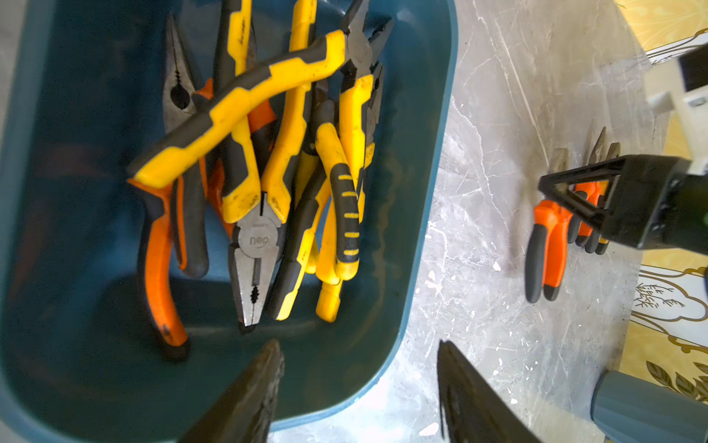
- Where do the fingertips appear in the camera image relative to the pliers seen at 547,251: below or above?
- Below
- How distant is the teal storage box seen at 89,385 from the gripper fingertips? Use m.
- 0.111 m
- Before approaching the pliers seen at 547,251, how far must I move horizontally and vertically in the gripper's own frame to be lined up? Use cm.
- Right by 20.7 cm / down by 6.7 cm
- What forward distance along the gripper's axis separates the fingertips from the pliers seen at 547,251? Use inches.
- 6.3 in
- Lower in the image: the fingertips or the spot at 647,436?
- The spot at 647,436
